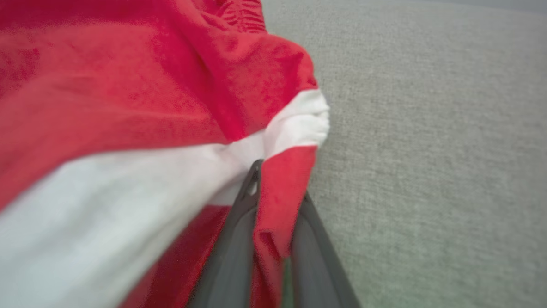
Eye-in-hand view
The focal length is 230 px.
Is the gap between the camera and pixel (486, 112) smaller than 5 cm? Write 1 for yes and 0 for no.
0
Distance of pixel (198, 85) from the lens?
Around 10.4 cm.
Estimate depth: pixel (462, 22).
I'd say 16.9 cm.
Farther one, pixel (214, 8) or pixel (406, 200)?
Looks like pixel (214, 8).
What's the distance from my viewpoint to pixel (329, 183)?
Estimated at 9.6 cm.
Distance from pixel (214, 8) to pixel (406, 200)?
Close to 12.8 cm.
